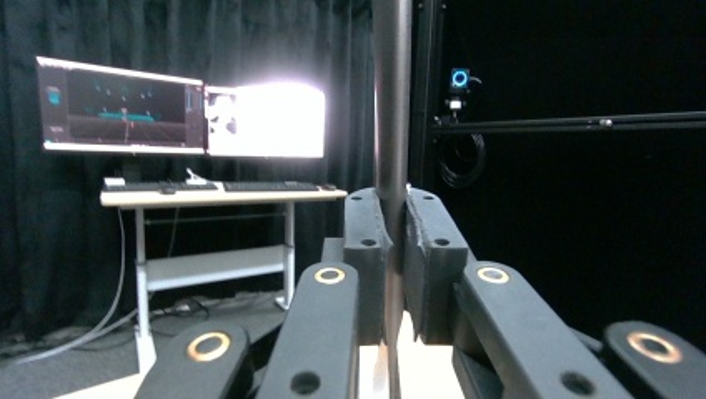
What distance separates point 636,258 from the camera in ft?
3.32

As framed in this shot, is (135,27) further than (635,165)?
Yes

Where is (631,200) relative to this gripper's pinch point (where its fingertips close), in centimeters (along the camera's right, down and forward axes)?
(78.5, -0.8, 91.1)

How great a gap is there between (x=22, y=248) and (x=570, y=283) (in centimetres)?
217.5

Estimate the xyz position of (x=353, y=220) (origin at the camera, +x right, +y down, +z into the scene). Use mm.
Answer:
(0, 5, 89)

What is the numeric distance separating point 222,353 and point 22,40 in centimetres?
211.9

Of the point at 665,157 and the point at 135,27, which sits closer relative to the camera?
the point at 665,157

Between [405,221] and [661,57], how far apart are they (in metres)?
1.28

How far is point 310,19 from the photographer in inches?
86.41

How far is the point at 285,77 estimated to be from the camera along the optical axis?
7.036ft

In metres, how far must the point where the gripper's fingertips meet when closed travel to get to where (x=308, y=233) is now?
2.30

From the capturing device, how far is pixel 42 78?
1.38m

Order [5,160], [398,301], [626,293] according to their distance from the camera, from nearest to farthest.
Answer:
1. [398,301]
2. [626,293]
3. [5,160]

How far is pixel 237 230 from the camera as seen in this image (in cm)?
204.1

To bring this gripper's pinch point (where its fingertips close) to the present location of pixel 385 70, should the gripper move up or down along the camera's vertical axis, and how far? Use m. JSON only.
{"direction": "up", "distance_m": 0.040}

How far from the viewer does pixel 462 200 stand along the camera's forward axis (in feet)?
5.03

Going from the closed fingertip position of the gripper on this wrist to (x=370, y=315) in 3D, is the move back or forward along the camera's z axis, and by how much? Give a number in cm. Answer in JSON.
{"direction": "back", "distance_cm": 3.3}

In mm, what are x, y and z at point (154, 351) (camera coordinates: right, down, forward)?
(-853, 647, 1532)

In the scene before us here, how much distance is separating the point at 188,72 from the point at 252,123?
17.01 inches

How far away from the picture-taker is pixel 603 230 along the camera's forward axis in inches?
42.60

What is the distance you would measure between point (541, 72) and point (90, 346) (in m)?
2.15

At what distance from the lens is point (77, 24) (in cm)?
160.0

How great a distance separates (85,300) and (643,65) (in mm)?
2364

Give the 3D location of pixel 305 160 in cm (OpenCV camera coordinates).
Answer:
(-30.1, -25.0, 226.5)

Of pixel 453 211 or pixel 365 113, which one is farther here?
pixel 365 113

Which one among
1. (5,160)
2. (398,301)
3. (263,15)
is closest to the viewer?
(398,301)

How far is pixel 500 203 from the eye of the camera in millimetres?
1380
